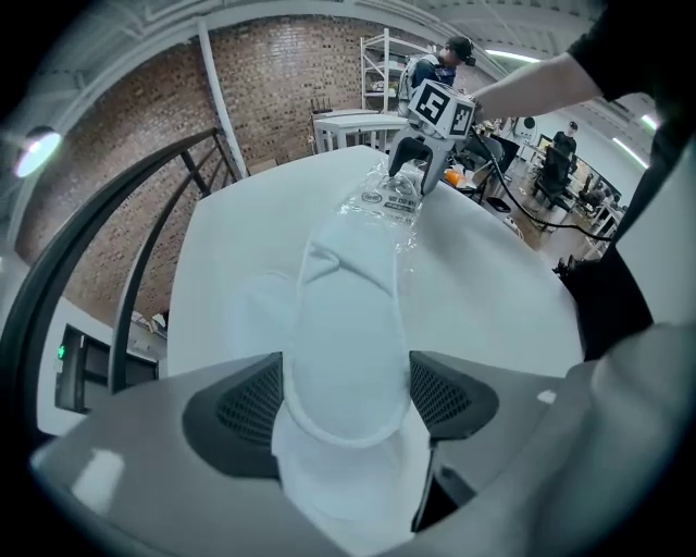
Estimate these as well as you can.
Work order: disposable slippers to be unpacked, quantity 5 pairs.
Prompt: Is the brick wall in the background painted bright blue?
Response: No, it is brownish.

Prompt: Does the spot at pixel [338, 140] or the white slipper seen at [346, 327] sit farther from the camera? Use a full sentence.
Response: For the spot at pixel [338, 140] versus the white slipper seen at [346, 327], the deeper object is the spot at pixel [338, 140].

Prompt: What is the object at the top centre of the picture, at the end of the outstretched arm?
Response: It is a gripper bearing black-and-white square markers.

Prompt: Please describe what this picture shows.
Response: A gripper holds a white slipper over a white table while a second gripper grasps clear plastic packaging, in a large room with people in the background.

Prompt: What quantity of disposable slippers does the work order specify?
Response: 5 pairs

